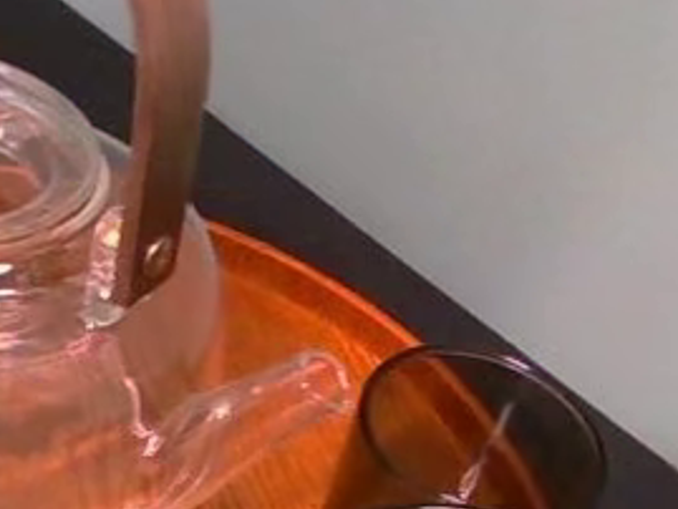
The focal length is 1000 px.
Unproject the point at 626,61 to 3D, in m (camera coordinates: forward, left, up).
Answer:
(0.346, -0.098, 0.065)

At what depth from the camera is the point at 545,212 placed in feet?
1.26

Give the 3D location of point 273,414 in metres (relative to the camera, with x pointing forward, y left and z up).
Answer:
(0.218, 0.014, -0.035)

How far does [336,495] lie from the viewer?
0.844 ft

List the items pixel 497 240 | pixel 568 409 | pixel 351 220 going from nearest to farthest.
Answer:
pixel 568 409 → pixel 497 240 → pixel 351 220

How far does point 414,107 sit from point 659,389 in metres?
0.15

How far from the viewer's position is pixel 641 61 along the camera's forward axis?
0.34 m

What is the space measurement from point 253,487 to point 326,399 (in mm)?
94

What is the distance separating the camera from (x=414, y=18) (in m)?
0.41

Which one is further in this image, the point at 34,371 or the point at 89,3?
the point at 89,3

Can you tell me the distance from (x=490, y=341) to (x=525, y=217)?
0.05m

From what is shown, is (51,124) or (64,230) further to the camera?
(51,124)

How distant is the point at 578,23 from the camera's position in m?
0.36

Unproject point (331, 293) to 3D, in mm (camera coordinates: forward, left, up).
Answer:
(368, 2, -15)

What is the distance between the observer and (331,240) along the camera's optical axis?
0.44m

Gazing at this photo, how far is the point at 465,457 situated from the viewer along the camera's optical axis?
27.6 centimetres

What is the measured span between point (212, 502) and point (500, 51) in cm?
20.1

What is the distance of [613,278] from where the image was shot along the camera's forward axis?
367mm

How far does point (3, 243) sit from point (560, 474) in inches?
5.82

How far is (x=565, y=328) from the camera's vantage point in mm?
388

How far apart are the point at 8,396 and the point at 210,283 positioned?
6.5cm

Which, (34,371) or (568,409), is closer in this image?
(34,371)

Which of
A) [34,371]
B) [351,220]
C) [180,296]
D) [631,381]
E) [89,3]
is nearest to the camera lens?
[34,371]
